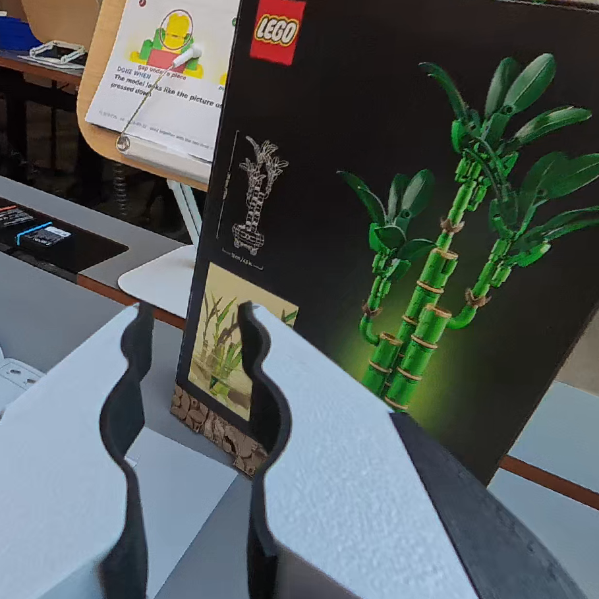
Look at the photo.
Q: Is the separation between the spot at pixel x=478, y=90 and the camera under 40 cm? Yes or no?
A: yes
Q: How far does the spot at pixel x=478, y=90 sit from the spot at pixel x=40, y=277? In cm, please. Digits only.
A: 41.4
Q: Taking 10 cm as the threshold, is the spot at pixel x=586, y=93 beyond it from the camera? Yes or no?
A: yes
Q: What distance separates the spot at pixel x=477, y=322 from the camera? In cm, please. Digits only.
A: 24.3
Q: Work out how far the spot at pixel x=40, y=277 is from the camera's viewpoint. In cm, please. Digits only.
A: 48.3
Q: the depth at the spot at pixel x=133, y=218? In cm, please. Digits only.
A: 259.8
